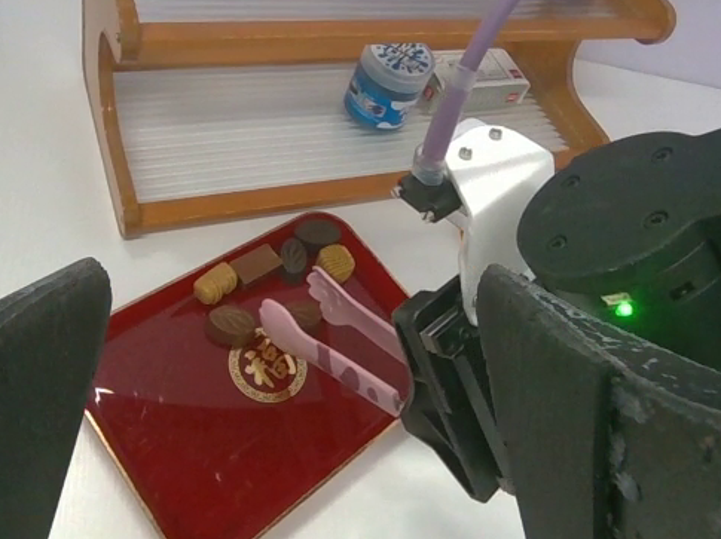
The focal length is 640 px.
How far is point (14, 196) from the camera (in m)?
0.47
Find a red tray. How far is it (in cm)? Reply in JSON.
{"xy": [228, 440], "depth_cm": 41.0}
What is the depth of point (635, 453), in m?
0.08
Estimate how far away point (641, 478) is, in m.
0.07
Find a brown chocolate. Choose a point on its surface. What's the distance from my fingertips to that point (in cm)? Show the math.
Where the fingertips would meet: pixel (290, 273), depth ≈ 14.9 cm
Brown chocolate: pixel (228, 324), depth ≈ 44.6 cm
Forward = object depth − fingertip depth = 44.6 − 14.9 = 29.7 cm
Right of the fingertips ≈ -5.5 cm
Down from the fingertips ≈ 7.0 cm
Distance = √(forward² + right² + down²) = √(29.7² + (-5.5)² + 7.0²) = 31.0 cm
